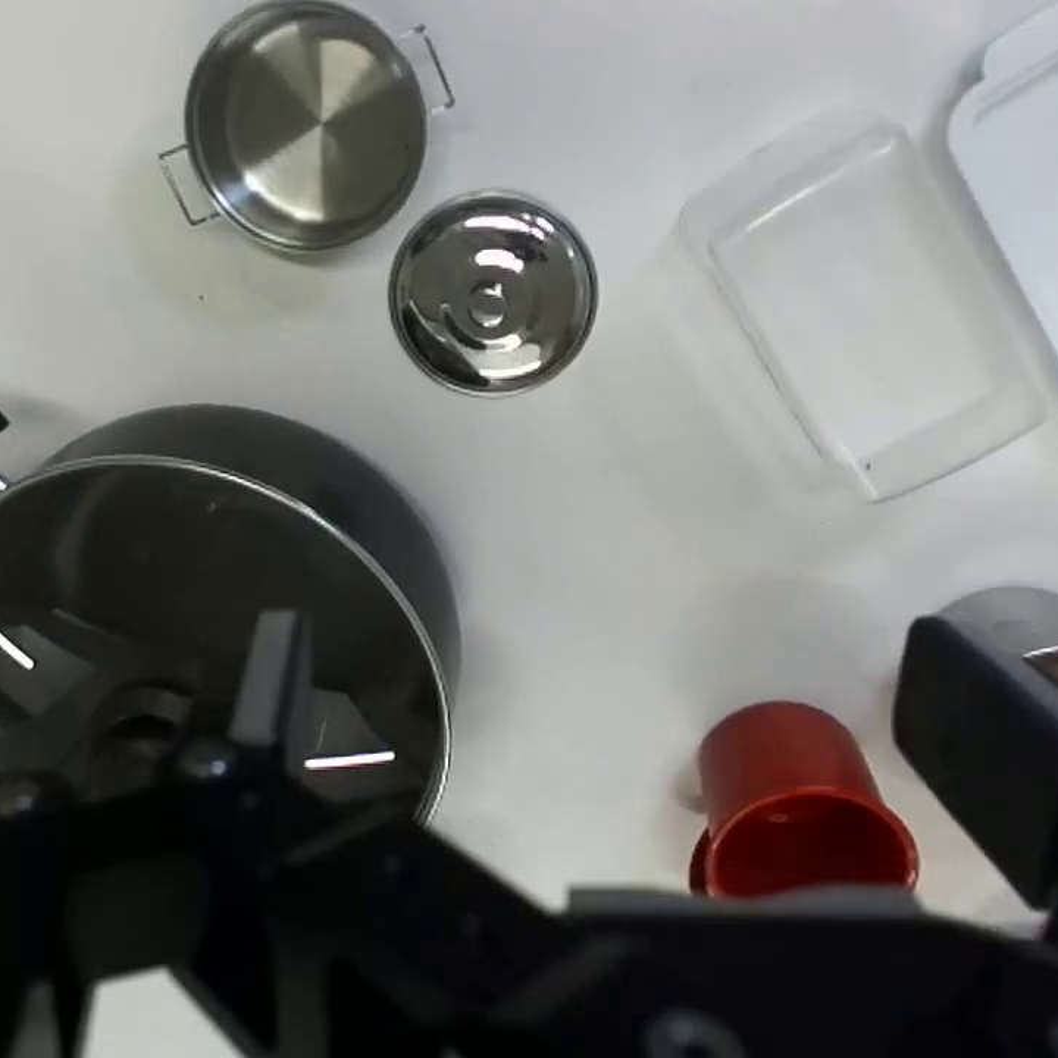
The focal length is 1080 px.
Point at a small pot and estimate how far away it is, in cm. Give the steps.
Position in the image: (306, 124)
Edges: (186, 90), (422, 159)
Span in pixels = sqrt((422 - 186)**2 + (159 - 90)**2) = 246 px
Physical span ~ 10.3 cm
Distance = focal length * physical span / span in pixels = 1080 * 10.3 / 246 = 45.2 cm
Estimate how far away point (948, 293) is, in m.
0.459
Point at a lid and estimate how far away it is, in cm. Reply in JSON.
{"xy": [492, 293], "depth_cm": 49.0}
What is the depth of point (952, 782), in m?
0.147
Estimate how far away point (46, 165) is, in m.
0.505
